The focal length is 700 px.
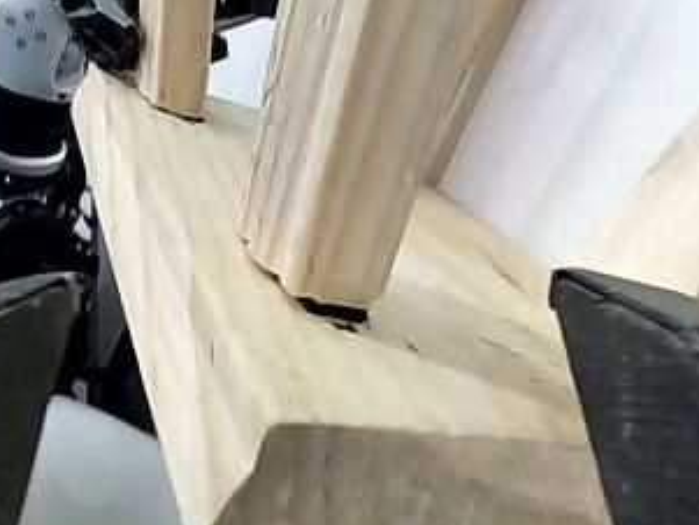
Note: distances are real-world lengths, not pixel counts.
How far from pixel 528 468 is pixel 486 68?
0.22 m

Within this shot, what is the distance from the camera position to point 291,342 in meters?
0.10

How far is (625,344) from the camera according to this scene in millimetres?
82

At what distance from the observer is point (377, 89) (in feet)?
0.32

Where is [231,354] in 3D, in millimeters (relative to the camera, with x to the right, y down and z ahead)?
(-16, 12, 91)

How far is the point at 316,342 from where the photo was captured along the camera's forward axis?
10.2 centimetres

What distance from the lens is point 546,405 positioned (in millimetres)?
111

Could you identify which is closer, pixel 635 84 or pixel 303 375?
pixel 303 375

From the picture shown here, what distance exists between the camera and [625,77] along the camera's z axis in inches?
9.30

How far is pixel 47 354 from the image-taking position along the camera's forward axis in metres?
0.09

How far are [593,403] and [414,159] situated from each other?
0.04 meters

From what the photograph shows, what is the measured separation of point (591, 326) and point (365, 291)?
34 millimetres

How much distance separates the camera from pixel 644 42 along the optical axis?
234 millimetres

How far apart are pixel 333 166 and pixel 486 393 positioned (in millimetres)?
41

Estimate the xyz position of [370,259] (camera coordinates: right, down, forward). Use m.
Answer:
(0.003, -0.001, 0.108)

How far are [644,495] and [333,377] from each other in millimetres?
38

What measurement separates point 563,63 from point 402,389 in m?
0.20

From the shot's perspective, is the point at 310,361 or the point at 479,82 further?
the point at 479,82

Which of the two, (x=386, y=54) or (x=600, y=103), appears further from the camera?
(x=600, y=103)

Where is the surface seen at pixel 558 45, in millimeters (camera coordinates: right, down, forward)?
(77, -81, 266)

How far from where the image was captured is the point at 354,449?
87 millimetres
